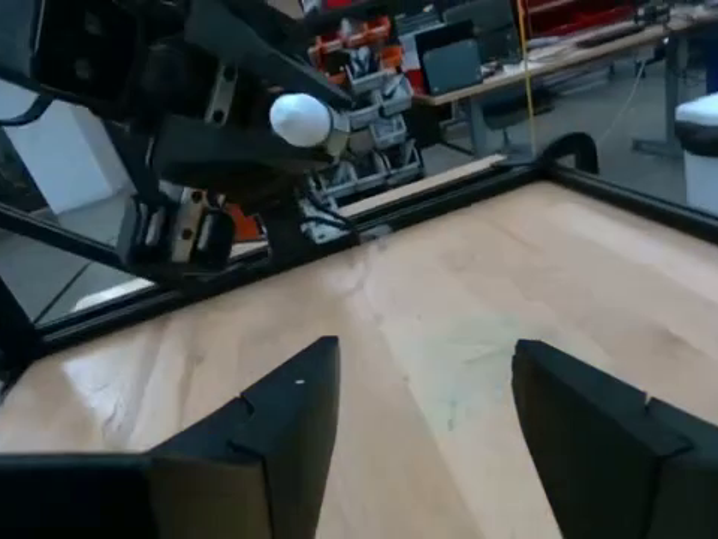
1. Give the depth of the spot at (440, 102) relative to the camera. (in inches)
83.8
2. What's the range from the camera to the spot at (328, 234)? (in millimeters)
662
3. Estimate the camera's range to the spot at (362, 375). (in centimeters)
40.3
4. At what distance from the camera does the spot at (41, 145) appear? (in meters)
4.374
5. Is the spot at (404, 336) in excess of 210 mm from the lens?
yes
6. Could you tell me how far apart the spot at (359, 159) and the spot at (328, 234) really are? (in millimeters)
1713
